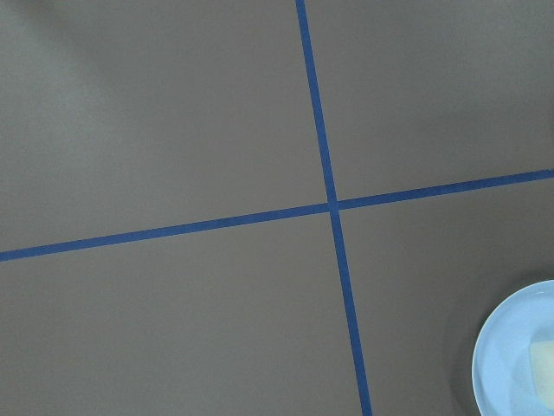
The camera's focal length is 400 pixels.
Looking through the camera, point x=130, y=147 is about 452 millimeters away.
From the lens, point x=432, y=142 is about 437 millimeters away.
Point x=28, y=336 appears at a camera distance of 434 millimeters.
